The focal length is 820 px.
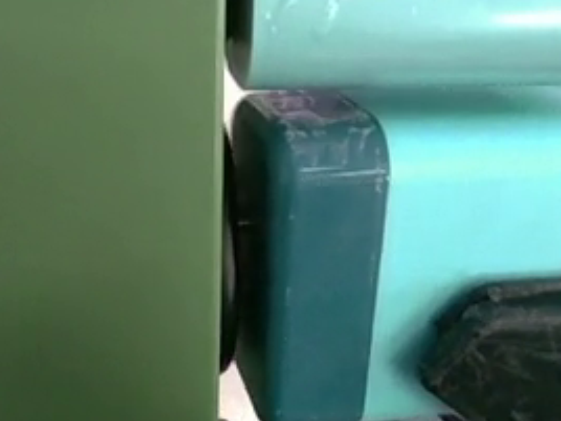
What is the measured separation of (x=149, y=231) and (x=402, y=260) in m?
0.030

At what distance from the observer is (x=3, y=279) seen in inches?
3.31

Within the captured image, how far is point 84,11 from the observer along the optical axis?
0.077 metres

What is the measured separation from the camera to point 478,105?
0.100 m

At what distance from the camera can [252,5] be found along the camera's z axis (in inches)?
3.19

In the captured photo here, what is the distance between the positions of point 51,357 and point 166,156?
0.027m

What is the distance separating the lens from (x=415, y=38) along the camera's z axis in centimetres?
8.6

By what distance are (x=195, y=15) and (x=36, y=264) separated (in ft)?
0.100

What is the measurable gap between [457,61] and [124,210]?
0.037 metres

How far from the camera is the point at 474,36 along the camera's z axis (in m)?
0.087

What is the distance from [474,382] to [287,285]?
2.5cm

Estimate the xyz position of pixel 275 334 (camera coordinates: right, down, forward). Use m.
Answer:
(-0.001, 0.015, 0.098)

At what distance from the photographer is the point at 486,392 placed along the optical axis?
0.098 metres

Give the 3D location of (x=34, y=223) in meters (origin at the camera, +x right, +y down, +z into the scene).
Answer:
(-0.026, 0.001, 0.083)

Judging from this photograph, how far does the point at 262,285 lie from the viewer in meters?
0.098

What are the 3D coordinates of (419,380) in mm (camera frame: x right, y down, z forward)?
(17, 21, 103)

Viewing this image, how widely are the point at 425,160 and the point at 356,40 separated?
0.054ft

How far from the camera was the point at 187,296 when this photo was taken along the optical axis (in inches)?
3.55
